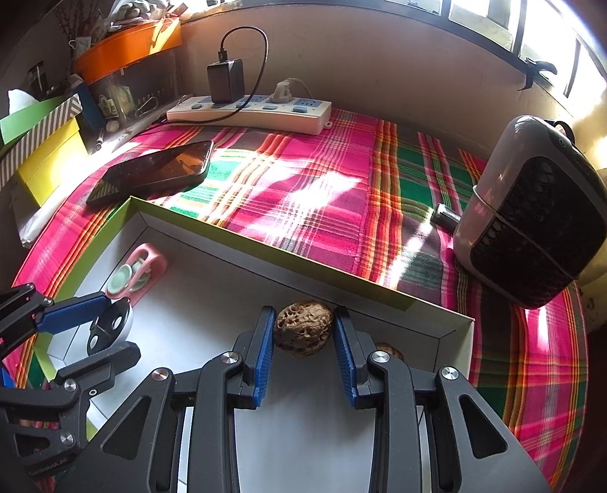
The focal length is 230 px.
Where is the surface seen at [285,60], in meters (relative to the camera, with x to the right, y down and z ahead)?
(-0.029, -0.352, 0.316)

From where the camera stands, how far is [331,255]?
0.158m

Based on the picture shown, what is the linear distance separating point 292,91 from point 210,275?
0.300 m

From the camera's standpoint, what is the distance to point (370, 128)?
0.284 metres

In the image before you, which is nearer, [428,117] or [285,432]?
[285,432]

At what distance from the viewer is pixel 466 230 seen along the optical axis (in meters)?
0.135

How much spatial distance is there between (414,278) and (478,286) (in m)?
0.061

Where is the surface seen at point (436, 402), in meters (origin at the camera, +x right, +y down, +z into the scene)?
(0.047, 0.052, 0.059)

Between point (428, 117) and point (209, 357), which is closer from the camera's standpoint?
point (209, 357)

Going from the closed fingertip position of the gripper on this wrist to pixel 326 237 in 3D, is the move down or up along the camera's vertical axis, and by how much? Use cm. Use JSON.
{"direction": "up", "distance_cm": 4.8}

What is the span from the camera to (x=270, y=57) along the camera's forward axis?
1.038ft

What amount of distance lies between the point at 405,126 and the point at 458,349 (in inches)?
14.86

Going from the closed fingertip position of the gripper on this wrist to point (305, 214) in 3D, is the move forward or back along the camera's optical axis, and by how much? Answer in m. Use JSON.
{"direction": "forward", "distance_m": 0.048}

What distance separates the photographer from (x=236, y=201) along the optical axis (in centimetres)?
18.4

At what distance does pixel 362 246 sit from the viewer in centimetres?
16.3

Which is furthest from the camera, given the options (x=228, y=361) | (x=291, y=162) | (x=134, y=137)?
(x=134, y=137)

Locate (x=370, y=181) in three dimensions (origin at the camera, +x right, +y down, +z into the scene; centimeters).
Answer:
(6.6, -7.0, 21.0)

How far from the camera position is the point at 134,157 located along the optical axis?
0.218 meters

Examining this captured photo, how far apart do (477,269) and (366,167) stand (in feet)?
0.483

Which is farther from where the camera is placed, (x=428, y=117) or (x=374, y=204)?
(x=428, y=117)

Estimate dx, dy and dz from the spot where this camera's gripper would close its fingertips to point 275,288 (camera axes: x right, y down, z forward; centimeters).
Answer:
(-1.6, -1.6, 0.9)

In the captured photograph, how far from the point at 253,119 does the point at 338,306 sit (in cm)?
25.8

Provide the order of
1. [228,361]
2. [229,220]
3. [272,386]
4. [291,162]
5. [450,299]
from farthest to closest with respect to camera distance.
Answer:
[291,162], [229,220], [450,299], [272,386], [228,361]

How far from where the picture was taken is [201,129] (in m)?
0.276

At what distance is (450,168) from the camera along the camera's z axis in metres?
0.246

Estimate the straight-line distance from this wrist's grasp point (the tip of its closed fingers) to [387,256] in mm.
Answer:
75

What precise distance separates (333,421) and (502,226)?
15.0 centimetres
